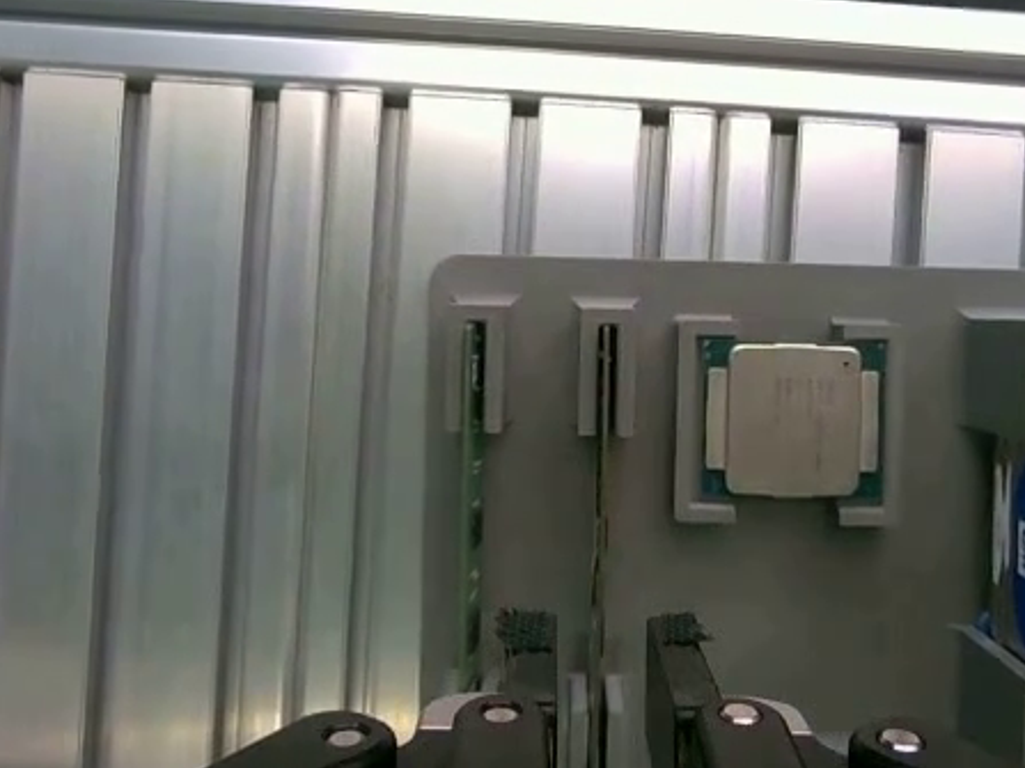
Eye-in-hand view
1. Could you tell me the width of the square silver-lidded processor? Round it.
4cm
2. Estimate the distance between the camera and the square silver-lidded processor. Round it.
26cm
